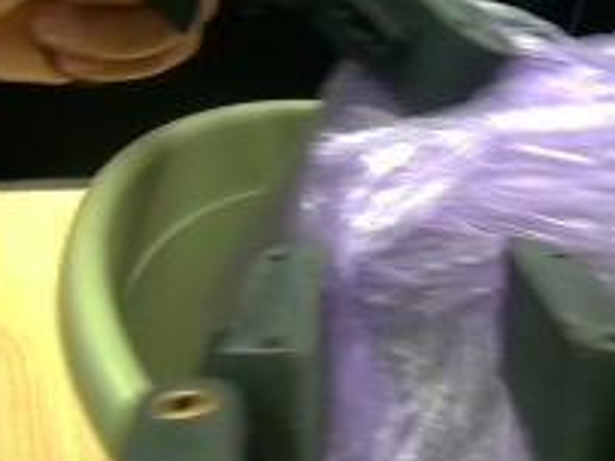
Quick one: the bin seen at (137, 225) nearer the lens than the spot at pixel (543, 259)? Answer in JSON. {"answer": false}
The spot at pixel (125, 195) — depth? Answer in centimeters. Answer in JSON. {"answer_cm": 16.4}
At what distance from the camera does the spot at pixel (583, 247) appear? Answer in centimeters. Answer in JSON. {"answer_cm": 10.3}
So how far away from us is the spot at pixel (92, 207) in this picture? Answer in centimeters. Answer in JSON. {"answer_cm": 15.2}
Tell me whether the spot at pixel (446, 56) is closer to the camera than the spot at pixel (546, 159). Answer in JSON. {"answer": false}
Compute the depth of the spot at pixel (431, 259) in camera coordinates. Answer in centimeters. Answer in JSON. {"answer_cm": 10.2}
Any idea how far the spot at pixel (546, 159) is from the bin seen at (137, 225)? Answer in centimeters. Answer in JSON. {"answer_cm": 11.0}
